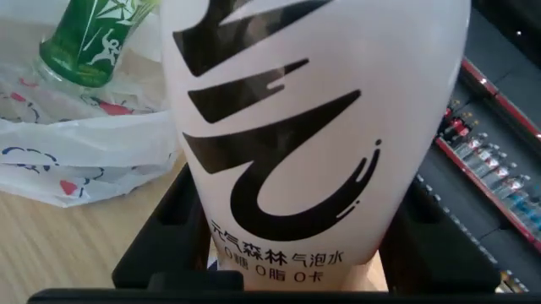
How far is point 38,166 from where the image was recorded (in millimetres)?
182

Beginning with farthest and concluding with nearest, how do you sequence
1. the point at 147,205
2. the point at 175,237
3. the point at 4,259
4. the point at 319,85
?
the point at 147,205 → the point at 4,259 → the point at 175,237 → the point at 319,85

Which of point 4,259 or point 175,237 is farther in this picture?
point 4,259

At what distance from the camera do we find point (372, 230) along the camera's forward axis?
7.5 centimetres

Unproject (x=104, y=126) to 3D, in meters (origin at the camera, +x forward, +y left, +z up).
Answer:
(0.201, 0.123, 0.019)

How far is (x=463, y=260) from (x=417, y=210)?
0.020 m

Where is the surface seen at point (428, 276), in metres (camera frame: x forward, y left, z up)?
(0.064, -0.037, -0.029)

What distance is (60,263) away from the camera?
0.605ft

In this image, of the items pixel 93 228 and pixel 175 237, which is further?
pixel 93 228

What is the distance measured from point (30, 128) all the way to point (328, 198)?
0.642 feet

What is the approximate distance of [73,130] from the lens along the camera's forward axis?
18.6cm

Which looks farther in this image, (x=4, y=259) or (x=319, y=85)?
(x=4, y=259)

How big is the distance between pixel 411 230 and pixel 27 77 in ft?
1.093

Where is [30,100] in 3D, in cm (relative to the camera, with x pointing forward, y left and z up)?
(24.1, 21.6, 4.6)

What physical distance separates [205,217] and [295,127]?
4.6cm

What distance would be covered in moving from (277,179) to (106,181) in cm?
21.5

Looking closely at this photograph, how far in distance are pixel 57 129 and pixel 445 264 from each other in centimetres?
22.0

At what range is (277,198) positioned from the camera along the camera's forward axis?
0.210 ft

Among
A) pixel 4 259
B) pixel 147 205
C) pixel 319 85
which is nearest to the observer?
pixel 319 85

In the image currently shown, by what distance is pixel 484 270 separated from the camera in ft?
0.211

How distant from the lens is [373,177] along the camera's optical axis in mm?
63

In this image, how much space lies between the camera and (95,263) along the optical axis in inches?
7.88

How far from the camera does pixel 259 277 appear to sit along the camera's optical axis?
81 mm
